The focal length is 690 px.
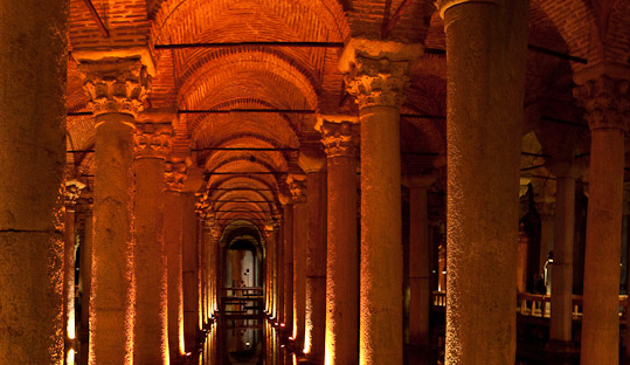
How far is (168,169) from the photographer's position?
14574mm

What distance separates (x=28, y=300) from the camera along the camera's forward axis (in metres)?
4.50

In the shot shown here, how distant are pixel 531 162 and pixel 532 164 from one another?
0.19 meters

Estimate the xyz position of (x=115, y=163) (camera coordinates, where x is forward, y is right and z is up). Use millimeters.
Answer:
(8307, -2468, 238)

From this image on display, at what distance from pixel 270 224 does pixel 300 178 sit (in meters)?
17.4

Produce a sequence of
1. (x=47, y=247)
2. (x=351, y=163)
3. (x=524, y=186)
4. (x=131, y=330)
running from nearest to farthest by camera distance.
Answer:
(x=47, y=247) < (x=131, y=330) < (x=351, y=163) < (x=524, y=186)

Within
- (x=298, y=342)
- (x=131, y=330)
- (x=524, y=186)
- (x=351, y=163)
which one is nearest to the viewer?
(x=131, y=330)

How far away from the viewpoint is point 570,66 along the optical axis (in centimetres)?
1413

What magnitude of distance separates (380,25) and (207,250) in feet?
67.1

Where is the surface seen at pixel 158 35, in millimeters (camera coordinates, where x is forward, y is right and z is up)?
(9747, -2233, 2073)

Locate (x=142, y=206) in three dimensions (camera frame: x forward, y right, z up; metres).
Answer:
(10.42, -2.68, -0.37)

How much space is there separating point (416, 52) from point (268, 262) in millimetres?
30069

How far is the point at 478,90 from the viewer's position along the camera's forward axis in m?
5.26

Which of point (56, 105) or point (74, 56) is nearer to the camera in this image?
point (56, 105)

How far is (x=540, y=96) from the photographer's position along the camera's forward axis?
46.5 feet

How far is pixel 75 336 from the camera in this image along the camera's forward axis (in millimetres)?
19615

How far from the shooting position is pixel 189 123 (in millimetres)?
16366

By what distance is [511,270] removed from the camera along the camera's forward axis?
5.19 meters

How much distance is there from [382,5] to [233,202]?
28.5 m

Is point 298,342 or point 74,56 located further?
point 298,342

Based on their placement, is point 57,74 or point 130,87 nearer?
point 57,74

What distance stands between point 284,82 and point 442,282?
1595 centimetres

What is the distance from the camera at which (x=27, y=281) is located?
14.8ft
